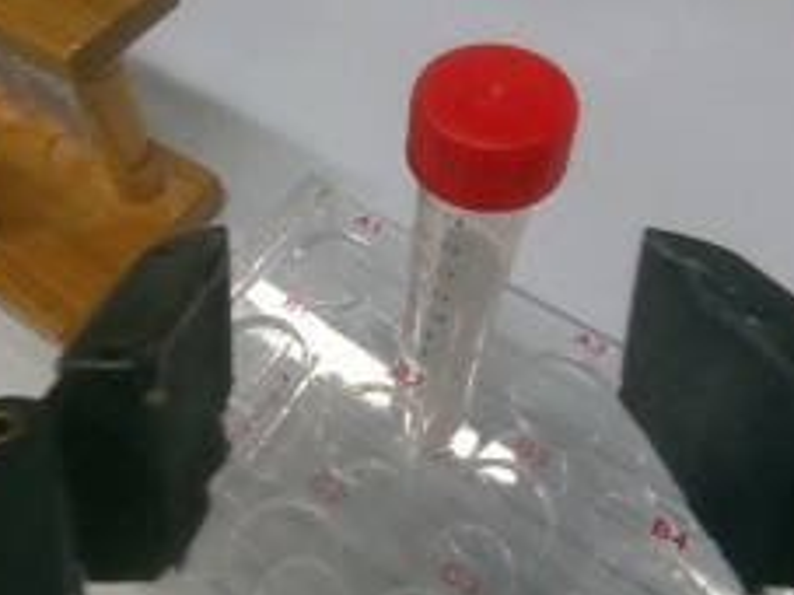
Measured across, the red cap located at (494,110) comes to 2.0 cm.
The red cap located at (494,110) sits 9.2 cm from the camera.
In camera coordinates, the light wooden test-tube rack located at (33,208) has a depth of 22.6 cm.
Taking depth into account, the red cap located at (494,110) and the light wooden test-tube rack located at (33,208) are 17.5 cm apart.
